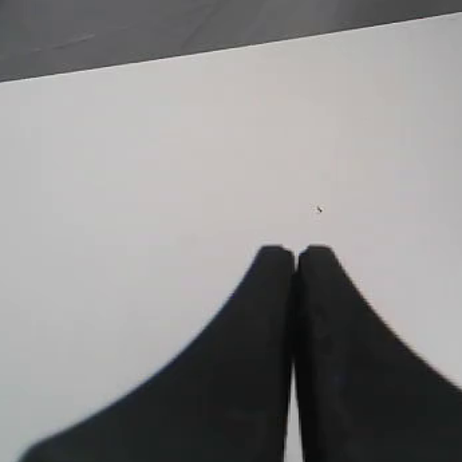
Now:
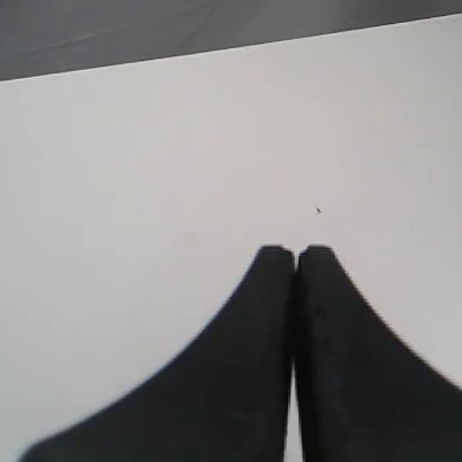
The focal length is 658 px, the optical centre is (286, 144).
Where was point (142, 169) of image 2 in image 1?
[142, 169]
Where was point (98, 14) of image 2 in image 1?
[98, 14]
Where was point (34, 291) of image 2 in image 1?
[34, 291]
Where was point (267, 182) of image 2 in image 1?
[267, 182]
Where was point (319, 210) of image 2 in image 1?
[320, 210]
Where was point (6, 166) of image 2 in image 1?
[6, 167]
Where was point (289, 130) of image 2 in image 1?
[289, 130]
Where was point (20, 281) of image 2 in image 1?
[21, 282]
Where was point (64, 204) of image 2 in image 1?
[65, 204]
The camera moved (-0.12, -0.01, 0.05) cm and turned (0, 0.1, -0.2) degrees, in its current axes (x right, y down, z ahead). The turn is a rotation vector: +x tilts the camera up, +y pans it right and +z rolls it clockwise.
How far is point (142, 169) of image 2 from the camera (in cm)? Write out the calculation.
Match in image 1: (142, 169)
Lens distortion: small
Corrected for the turn = (142, 169) rotated by (0, -0.1, 0.2) degrees = (141, 169)
Shift in x = 141 - 142 = -1 px, too small to triangulate
Depth ~ 51.6 cm
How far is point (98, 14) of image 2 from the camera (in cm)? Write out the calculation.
Match in image 1: (98, 14)
Lens distortion: small
Corrected for the turn = (98, 14) rotated by (0, -0.1, 0.2) degrees = (97, 13)
Shift in x = 97 - 98 = -1 px, too small to triangulate
Depth ~ 117.5 cm
